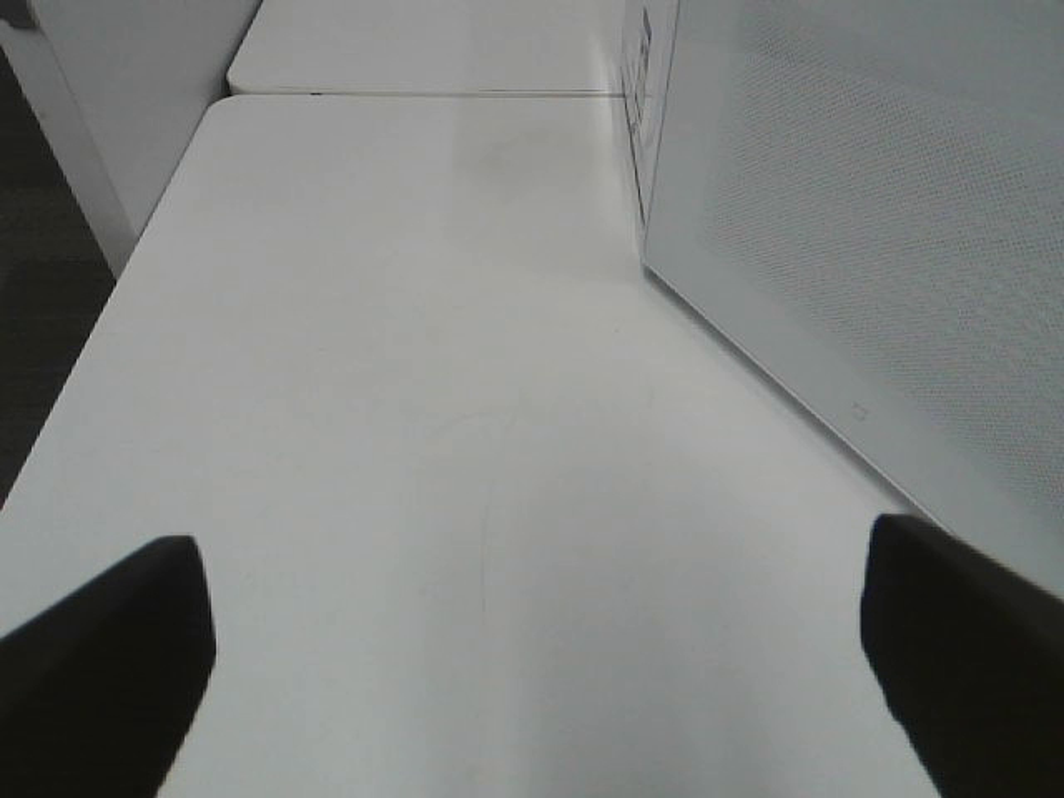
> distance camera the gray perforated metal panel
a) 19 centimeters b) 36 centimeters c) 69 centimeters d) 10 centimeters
b
